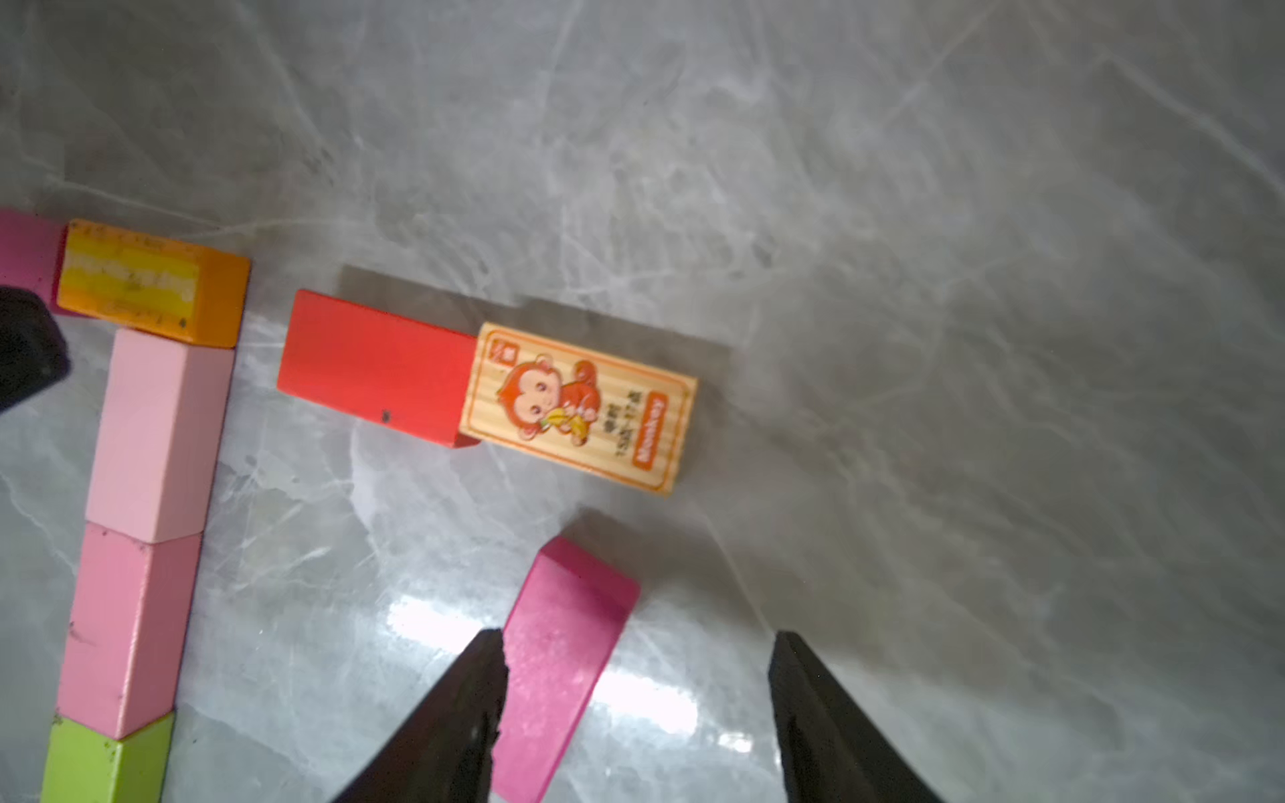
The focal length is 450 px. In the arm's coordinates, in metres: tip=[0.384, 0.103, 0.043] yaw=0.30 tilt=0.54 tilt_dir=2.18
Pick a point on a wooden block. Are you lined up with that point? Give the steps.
Wooden block: pixel (595, 411)
Where the gripper would land: (660, 600)
Offset right in the picture ≈ -0.014 m
Offset up in the picture ≈ 0.048 m
Picture right, in the arm's axes = (cos(yaw), sin(yaw)) = (cos(0.30), sin(0.30)) = (0.955, 0.296)
Picture up, in the arm's axes = (-sin(yaw), cos(yaw)) = (-0.296, 0.955)
Move = offset right × picture right + offset up × picture up = -0.014 × (0.955, 0.296) + 0.048 × (-0.296, 0.955) = (-0.028, 0.042) m
Goal = tip + move = (0.384, 0.103) + (-0.028, 0.042) = (0.356, 0.145) m
Distance to move = √((-0.028)² + 0.042²) = 0.050 m
Lined up (within 0.02 m)? 0.050 ≥ 0.02, so no
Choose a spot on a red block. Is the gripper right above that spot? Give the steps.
Red block: pixel (381, 366)
Where the gripper would land: (660, 600)
Offset right in the picture ≈ -0.078 m
Offset up in the picture ≈ 0.060 m
Picture right, in the arm's axes = (cos(yaw), sin(yaw)) = (cos(0.30), sin(0.30)) = (0.955, 0.296)
Picture up, in the arm's axes = (-sin(yaw), cos(yaw)) = (-0.296, 0.955)
Move = offset right × picture right + offset up × picture up = -0.078 × (0.955, 0.296) + 0.060 × (-0.296, 0.955) = (-0.092, 0.034) m
Goal = tip + move = (0.384, 0.103) + (-0.092, 0.034) = (0.292, 0.137) m
Distance to move = √((-0.092)² + 0.034²) = 0.098 m
Lined up (within 0.02 m)? 0.098 ≥ 0.02, so no
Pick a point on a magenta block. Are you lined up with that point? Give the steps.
Magenta block: pixel (136, 578)
Where the gripper would land: (660, 600)
Offset right in the picture ≈ -0.165 m
Offset up in the picture ≈ -0.001 m
Picture right, in the arm's axes = (cos(yaw), sin(yaw)) = (cos(0.30), sin(0.30)) = (0.955, 0.296)
Picture up, in the arm's axes = (-sin(yaw), cos(yaw)) = (-0.296, 0.955)
Move = offset right × picture right + offset up × picture up = -0.165 × (0.955, 0.296) + (-0.001) × (-0.296, 0.955) = (-0.157, -0.050) m
Goal = tip + move = (0.384, 0.103) + (-0.157, -0.050) = (0.227, 0.053) m
Distance to move = √((-0.157)² + (-0.050)²) = 0.165 m
Lined up (within 0.02 m)? 0.165 ≥ 0.02, so no
